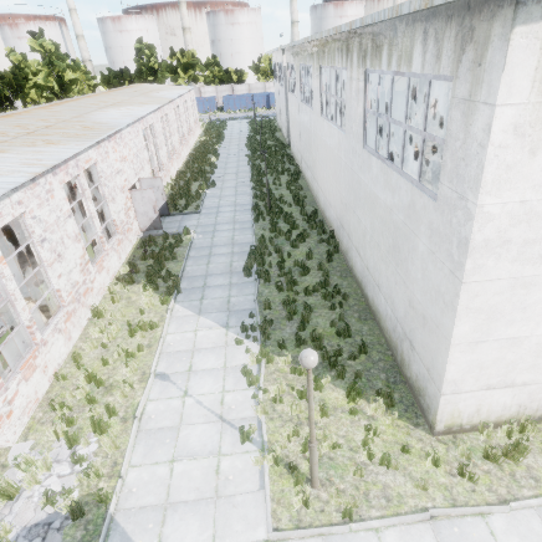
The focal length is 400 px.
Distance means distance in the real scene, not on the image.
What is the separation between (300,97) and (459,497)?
25.1 m

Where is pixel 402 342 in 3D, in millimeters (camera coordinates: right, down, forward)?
(3449, 1891, 10104)

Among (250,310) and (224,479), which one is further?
(250,310)

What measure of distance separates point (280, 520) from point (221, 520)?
1115 millimetres

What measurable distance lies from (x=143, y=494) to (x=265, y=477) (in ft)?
8.28

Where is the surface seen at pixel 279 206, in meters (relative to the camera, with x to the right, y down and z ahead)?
(0.53, -3.58, 23.20)

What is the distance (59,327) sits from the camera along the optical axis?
12.2 m

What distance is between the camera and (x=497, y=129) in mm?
5590

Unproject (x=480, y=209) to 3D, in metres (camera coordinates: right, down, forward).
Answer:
(3.26, -0.94, 6.10)

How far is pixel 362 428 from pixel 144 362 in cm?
662

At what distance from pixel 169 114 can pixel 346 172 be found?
75.2 ft

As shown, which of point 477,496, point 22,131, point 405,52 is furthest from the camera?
point 22,131

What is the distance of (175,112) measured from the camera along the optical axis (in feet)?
121

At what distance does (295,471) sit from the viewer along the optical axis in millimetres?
7742

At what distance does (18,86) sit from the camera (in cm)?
4361

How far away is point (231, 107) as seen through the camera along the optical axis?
69.8 metres

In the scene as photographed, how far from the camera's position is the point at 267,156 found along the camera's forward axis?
36556 millimetres

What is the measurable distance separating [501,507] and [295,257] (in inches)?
475

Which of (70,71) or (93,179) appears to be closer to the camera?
(93,179)

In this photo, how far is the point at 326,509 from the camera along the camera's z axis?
7.25 m

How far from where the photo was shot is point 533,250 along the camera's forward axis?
21.2ft

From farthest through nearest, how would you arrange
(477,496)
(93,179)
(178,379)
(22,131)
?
(93,179), (22,131), (178,379), (477,496)
